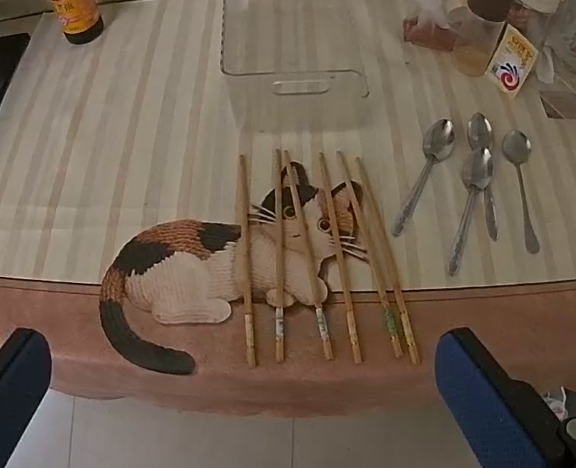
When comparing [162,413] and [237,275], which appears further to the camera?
[162,413]

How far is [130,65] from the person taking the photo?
0.585m

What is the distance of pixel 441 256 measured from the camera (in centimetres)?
47.1

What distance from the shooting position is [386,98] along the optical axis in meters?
0.558

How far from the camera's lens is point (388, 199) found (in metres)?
0.500

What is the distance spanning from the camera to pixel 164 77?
0.574m

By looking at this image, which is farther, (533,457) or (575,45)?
(575,45)

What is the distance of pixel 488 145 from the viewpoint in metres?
0.521

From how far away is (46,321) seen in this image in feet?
1.427

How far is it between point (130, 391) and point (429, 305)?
1.089 feet

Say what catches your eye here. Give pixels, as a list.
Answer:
- clear plastic bin [291, 33]

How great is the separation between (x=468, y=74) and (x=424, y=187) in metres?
0.203

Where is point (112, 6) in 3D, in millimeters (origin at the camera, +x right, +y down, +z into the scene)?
(-277, -363, 643)

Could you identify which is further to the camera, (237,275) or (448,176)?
(448,176)

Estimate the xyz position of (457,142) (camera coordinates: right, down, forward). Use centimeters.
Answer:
(20.7, -10.7, 53.3)

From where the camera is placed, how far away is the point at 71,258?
0.467 meters

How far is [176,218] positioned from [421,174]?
27.6cm

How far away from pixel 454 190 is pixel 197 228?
0.943ft
